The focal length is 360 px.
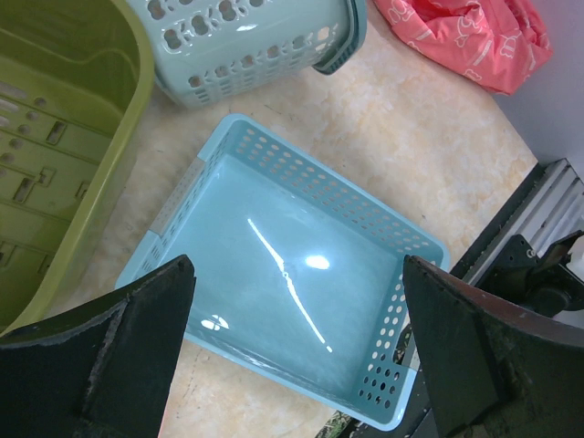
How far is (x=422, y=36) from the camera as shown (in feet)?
1.728

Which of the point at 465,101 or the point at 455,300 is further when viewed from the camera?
the point at 465,101

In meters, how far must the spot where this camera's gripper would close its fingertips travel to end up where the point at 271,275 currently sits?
0.273

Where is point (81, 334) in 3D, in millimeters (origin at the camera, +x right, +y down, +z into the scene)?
(-45, 24, 74)

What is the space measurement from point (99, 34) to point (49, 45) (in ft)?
0.242

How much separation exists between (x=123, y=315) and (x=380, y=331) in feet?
1.279

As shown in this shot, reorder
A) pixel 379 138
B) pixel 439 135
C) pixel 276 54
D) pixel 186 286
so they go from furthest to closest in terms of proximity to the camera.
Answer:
pixel 439 135 → pixel 379 138 → pixel 276 54 → pixel 186 286

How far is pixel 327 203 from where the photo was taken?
43.1cm

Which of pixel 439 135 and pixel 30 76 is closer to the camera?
pixel 30 76

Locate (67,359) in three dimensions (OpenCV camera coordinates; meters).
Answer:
(-0.045, 0.027, 0.069)

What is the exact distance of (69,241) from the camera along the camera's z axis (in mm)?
205

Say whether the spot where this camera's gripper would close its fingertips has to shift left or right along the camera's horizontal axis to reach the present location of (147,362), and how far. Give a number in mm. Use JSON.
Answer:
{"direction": "left", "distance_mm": 45}

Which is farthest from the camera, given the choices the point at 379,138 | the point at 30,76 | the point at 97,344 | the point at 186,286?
the point at 379,138

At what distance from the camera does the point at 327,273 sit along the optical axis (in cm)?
44.2

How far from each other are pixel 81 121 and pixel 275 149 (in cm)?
19.7

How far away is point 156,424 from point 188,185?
237 millimetres

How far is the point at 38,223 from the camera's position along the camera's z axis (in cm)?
32.7

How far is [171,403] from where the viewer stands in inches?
13.91

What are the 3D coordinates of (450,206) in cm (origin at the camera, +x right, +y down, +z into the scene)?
(23.2, -2.0, 53.7)

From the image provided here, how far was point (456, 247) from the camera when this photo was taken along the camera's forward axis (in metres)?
0.525

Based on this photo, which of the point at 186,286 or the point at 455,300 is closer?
the point at 455,300

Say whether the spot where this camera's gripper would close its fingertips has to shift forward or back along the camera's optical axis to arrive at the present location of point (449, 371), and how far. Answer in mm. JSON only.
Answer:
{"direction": "back", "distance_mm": 46}

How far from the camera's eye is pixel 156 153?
397 mm

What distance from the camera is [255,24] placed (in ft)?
0.934

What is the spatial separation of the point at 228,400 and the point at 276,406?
0.177 ft

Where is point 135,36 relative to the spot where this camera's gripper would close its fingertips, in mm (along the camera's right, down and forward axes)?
(-112, -145, 94)

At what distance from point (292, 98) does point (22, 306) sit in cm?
37.4
